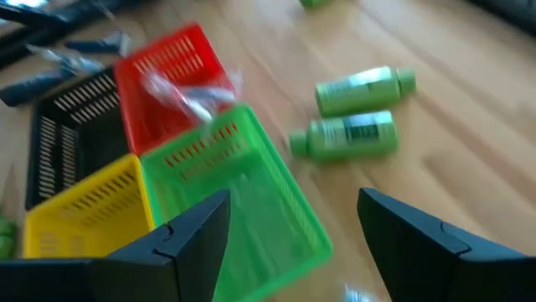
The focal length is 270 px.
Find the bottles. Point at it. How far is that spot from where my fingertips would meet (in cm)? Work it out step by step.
Where the fingertips would meet: at (300, 197), depth ≈ 10.9 cm
Bottles: at (356, 122), depth ≈ 25.2 cm
Forward = object depth - fingertip depth = 25.2 - 10.9 = 14.3 cm
Right of the fingertips ≈ 6.6 cm
Down from the fingertips ≈ -4.5 cm
Straight-line distance = √(forward² + right² + down²) = √(14.3² + 6.6² + (-4.5)²) = 16.4 cm
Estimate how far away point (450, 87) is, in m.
0.277
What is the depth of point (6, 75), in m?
0.470
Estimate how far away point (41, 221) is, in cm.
24.5
